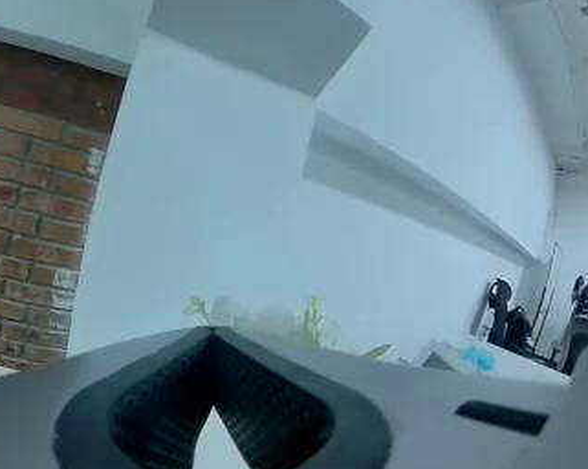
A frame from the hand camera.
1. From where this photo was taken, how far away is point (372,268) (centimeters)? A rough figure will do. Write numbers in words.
One hundred fourteen centimetres
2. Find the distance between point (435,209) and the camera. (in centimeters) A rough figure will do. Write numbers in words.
One hundred thirty-eight centimetres
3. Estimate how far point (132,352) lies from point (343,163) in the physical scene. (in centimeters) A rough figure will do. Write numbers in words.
Ninety-two centimetres
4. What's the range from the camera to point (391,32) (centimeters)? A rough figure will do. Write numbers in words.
Seventy-seven centimetres
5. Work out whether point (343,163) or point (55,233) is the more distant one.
Point (343,163)
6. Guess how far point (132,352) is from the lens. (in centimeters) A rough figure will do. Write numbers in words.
Eight centimetres
